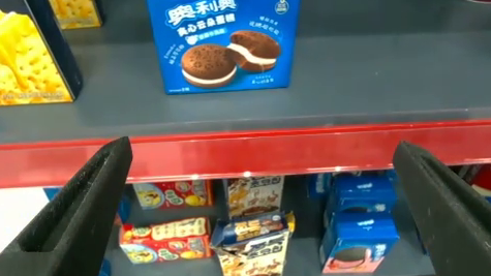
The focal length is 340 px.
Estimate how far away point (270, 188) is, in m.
0.587
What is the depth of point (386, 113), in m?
0.262
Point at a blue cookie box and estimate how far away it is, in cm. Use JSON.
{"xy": [222, 33], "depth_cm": 24.0}
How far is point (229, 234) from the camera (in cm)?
47.7
